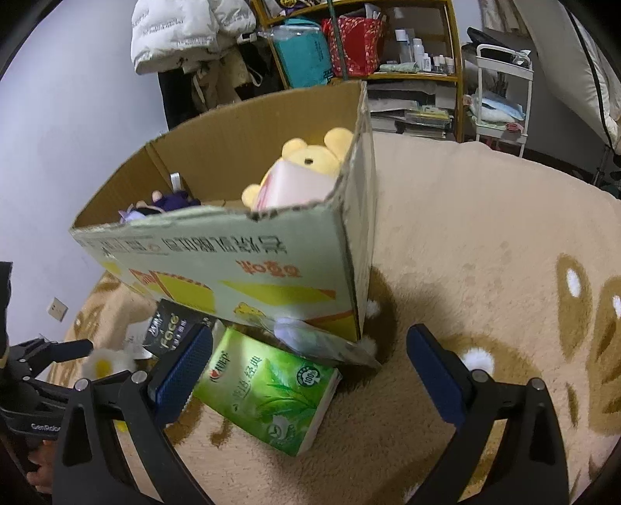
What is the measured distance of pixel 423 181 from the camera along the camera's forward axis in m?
0.223

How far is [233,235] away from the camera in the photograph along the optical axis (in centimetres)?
7.3

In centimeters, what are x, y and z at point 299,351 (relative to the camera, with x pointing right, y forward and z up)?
(-0.5, 12.3, -5.0)

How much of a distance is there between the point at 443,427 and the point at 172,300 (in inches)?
8.28

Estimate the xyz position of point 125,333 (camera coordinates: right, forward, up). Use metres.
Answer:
(-0.199, 0.193, -0.081)

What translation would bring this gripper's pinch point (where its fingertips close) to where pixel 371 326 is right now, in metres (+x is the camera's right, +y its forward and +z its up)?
(0.038, 0.017, -0.008)

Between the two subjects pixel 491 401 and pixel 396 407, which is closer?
pixel 491 401

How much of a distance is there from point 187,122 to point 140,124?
101.8 cm

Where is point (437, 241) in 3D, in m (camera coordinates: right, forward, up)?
(0.102, 0.172, 0.013)

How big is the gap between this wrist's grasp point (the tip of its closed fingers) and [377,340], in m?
0.045

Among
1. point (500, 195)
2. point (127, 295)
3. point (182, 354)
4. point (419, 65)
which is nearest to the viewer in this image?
point (182, 354)

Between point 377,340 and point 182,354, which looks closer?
point 182,354

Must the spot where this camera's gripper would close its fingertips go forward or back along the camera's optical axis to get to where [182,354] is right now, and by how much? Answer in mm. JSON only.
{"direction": "back", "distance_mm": 53}

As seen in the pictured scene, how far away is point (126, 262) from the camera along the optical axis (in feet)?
0.421

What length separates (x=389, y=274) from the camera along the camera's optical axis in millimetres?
166

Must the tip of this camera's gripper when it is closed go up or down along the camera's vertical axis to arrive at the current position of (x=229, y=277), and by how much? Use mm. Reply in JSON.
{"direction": "up", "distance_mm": 28}

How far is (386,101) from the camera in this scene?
757 millimetres

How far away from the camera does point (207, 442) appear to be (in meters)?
0.120

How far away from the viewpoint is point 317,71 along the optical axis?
0.686 meters

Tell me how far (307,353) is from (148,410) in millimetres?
87

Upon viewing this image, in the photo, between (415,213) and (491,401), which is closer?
(491,401)

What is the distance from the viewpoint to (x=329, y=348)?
114 millimetres

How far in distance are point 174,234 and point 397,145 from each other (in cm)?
30.4

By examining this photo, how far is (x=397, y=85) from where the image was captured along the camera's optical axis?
69.1 centimetres

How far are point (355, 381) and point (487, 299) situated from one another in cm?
10.6

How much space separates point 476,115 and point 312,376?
84.9 cm

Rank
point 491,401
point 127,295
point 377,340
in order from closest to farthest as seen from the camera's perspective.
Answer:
point 491,401 < point 377,340 < point 127,295
